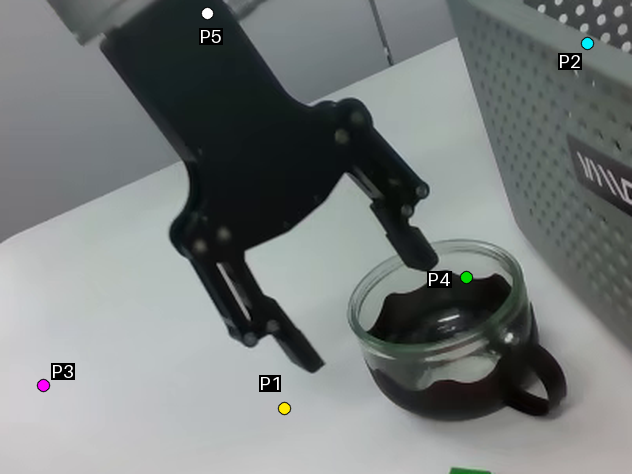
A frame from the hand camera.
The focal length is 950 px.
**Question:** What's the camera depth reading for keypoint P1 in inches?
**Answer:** Measured from the camera, keypoint P1 is 18.0 inches away.

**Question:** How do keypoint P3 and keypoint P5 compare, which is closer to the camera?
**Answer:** Looking at keypoint P3 and keypoint P5, what sits nearer the lens is keypoint P5.

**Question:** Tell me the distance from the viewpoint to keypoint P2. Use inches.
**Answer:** From the lens, keypoint P2 is about 11.8 inches away.

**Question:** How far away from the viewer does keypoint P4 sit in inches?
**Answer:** The camera sees keypoint P4 at a depth of 17.2 inches.

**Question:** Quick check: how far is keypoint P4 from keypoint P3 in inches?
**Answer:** The straight-line distance between keypoint P4 and keypoint P3 is 10.1 inches.

